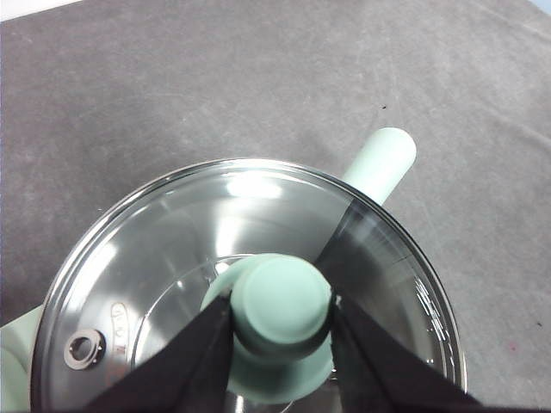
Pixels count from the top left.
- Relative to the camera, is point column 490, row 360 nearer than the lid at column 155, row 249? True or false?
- false
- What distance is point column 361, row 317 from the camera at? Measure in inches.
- 3.9 in
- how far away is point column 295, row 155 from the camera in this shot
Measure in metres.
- 0.372 m
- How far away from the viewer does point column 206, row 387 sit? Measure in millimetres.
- 89 mm
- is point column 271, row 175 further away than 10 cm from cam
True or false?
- true
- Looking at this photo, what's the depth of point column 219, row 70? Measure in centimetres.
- 40.7 cm
